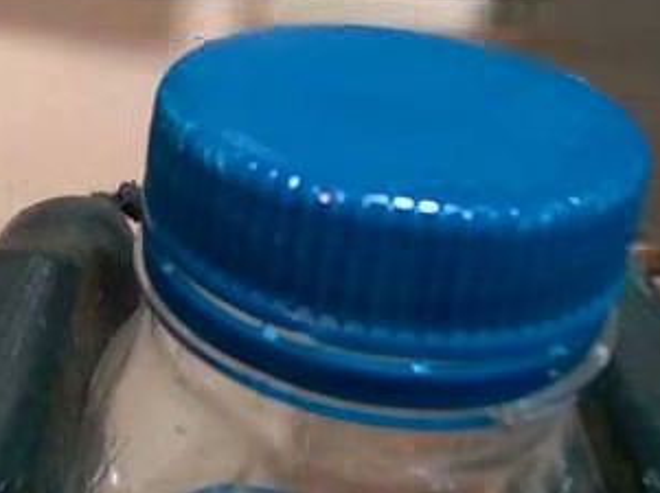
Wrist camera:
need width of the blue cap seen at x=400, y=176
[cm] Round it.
Approximately 3 centimetres.
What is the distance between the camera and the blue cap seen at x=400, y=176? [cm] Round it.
Approximately 6 centimetres.
